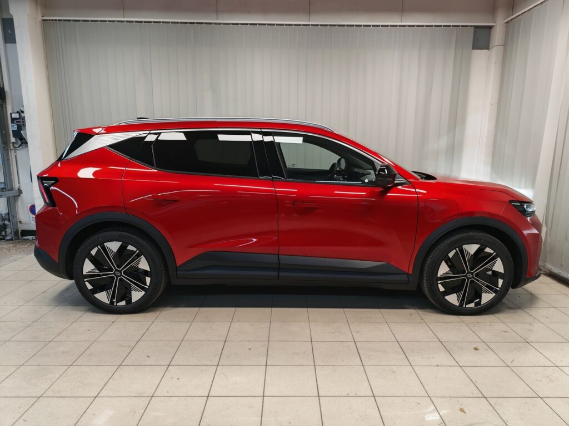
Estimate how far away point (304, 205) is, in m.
2.862
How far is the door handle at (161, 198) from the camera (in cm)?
289.3
